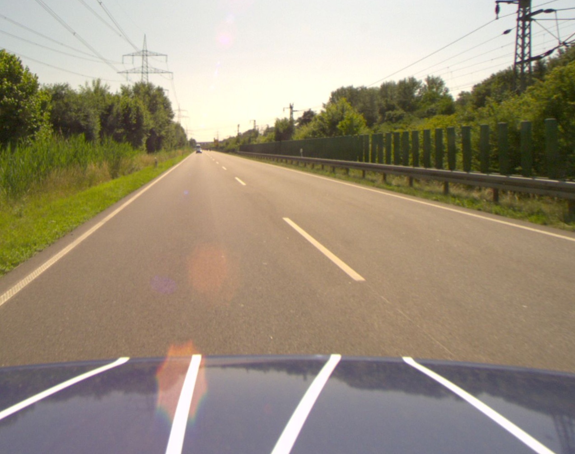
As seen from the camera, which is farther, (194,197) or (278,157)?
(278,157)

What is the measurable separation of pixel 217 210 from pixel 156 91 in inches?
1950

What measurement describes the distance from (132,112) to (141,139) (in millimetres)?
4785

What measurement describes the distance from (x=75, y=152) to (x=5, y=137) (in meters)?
3.16

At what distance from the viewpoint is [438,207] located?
11.4 metres

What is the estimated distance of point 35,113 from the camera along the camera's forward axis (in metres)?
14.6

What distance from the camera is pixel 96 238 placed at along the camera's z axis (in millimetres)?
7330

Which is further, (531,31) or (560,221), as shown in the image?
(531,31)

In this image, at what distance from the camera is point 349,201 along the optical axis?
41.8ft

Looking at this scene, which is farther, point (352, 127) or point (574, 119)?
point (352, 127)

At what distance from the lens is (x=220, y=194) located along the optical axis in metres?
14.1

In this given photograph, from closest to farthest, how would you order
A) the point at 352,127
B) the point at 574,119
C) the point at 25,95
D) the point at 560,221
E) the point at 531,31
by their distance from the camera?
the point at 560,221 < the point at 574,119 < the point at 25,95 < the point at 531,31 < the point at 352,127

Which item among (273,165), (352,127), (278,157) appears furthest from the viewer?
(278,157)

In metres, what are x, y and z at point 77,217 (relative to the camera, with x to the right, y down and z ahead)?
(-4.93, -0.14, 8.91)

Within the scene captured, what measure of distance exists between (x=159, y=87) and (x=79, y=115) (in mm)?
43152

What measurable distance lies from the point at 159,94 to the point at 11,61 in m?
42.3

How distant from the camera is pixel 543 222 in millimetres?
9078

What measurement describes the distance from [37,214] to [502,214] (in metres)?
11.1

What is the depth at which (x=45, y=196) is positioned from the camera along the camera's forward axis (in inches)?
447

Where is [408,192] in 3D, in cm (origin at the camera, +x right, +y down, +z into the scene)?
(352, -117, 1385)

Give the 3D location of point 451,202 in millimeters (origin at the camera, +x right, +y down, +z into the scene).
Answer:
(4150, -754, 12248)

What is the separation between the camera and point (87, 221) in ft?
28.4

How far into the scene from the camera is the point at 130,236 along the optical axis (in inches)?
294
